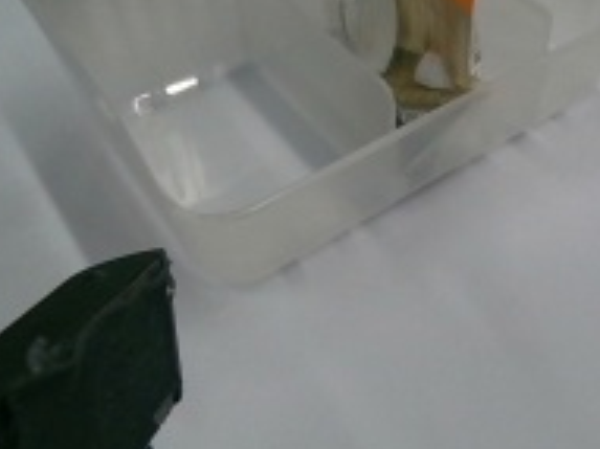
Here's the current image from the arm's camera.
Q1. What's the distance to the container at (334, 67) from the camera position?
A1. 27.2 cm

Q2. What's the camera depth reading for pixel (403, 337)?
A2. 24.6 cm

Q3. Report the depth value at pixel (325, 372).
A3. 24.2 cm

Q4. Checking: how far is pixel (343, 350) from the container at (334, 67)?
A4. 11.0 cm

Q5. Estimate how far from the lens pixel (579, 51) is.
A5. 27.8 cm

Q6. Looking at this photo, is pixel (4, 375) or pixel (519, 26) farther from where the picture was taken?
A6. Pixel (519, 26)

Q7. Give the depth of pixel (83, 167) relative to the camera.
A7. 32.2 cm

